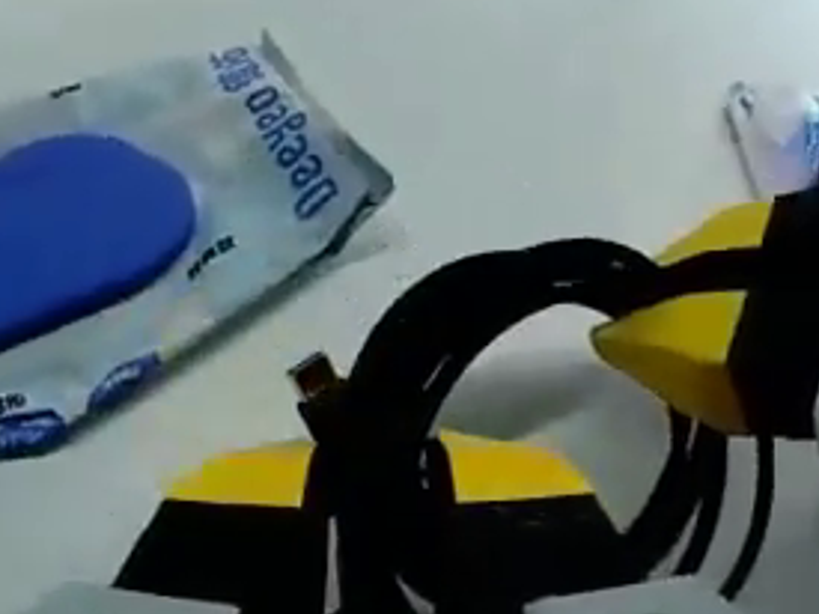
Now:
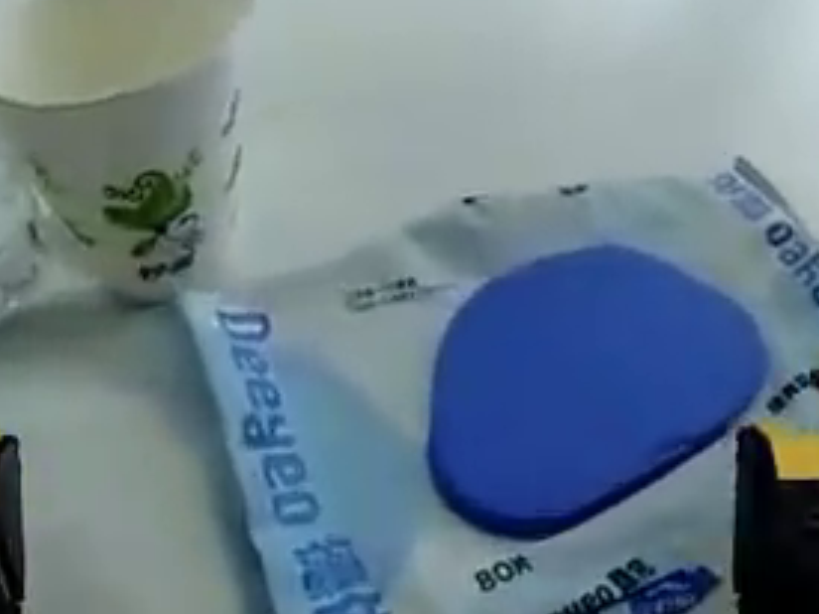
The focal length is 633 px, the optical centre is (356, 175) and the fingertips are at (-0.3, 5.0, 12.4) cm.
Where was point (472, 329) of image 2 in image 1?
out of view
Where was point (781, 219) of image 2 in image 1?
[271, 84]
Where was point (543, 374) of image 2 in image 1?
out of view
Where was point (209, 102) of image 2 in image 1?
out of view
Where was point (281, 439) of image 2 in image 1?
out of view
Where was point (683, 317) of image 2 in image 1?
[120, 188]
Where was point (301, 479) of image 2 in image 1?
out of view
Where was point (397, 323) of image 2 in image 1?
out of view
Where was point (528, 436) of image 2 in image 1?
out of view
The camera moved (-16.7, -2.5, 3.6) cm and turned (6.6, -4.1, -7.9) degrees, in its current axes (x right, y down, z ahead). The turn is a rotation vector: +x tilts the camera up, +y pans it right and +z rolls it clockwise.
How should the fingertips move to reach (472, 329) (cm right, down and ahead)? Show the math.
In image 1: out of view, so can't triangulate
Depth ≈ 16.6 cm
Right of the camera ≈ 3.1 cm
Down from the camera ≈ 4.2 cm
Offset = (right, down, depth) − fingertips = (3.1, 4.2, 16.6) − (-0.3, 5.0, 12.4) = (3.4, -0.8, 4.2) cm
Between the fingers? no
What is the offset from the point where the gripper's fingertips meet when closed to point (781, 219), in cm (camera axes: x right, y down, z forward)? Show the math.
In image 1: (271, 84)
Lens distortion: too large to triangulate
Depth ≈ 19.5 cm
Right of the camera ≈ 15.7 cm
Down from the camera ≈ 1.6 cm
Offset = (right, down, depth) − fingertips = (15.7, 1.6, 19.5) − (-0.3, 5.0, 12.4) = (16.0, -3.4, 7.1) cm
Between the fingers? no
